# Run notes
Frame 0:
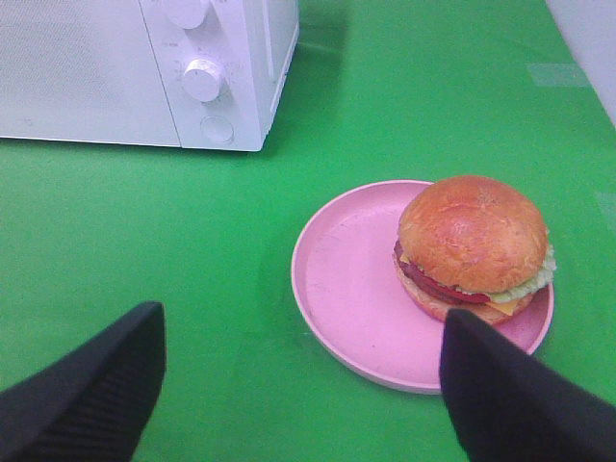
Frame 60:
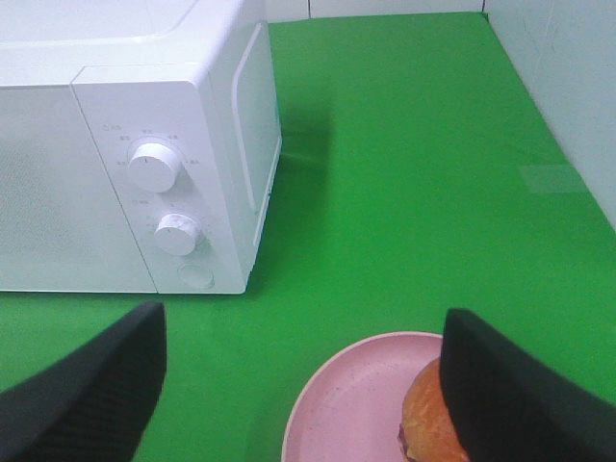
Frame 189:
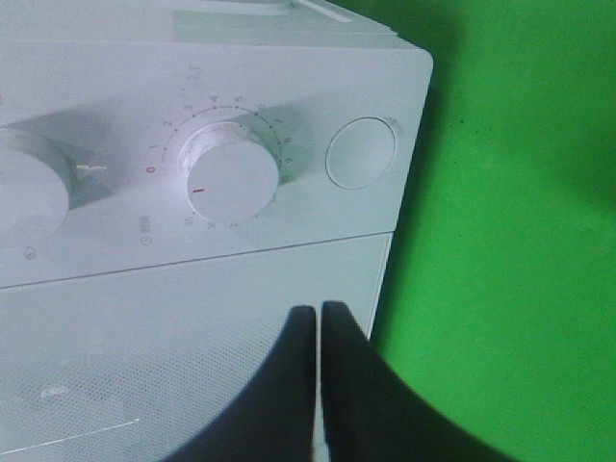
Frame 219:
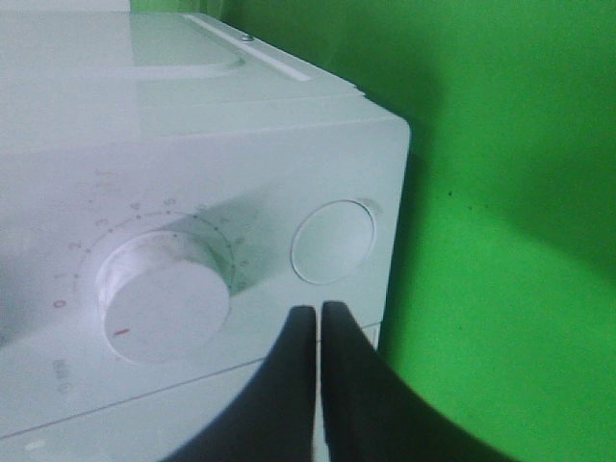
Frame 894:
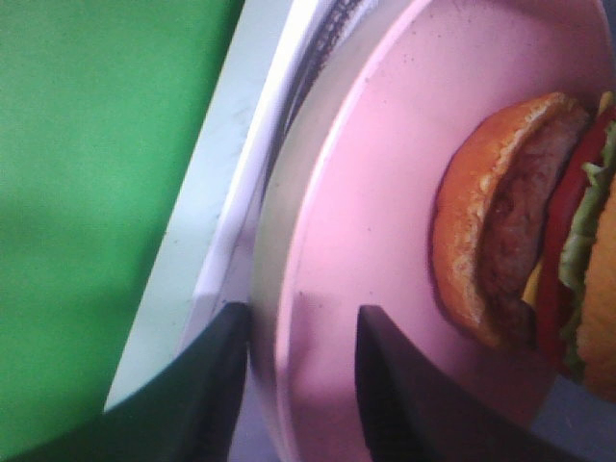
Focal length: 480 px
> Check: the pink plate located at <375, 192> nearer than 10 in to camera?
yes
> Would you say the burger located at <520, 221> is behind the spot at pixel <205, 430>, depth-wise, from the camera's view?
yes
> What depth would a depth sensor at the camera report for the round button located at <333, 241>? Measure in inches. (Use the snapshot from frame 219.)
It's roughly 6.5 in from the lens.
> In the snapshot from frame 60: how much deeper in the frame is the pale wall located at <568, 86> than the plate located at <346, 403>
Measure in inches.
Roughly 9.3 in farther from the camera.
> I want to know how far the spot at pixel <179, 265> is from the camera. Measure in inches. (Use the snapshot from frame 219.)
Estimated at 5.2 in.
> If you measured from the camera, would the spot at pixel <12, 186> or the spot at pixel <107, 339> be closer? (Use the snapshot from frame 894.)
The closer one is the spot at pixel <12, 186>.
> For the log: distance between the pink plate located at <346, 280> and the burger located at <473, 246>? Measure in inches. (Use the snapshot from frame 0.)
roughly 4.9 in
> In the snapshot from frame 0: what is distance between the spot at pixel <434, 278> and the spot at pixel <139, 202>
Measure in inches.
It comes to 12.1 in.
